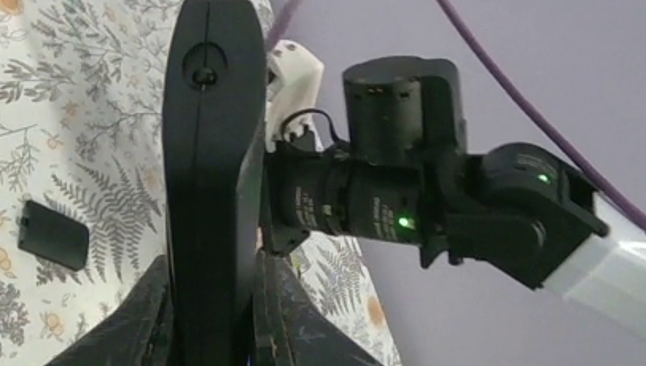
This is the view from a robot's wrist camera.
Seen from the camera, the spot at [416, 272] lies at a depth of 36.5 inches.
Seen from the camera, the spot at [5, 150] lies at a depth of 18.5 inches.
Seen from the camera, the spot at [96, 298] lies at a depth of 19.7 inches.
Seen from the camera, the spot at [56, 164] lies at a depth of 20.0 inches.
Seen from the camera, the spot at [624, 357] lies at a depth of 33.1 inches.
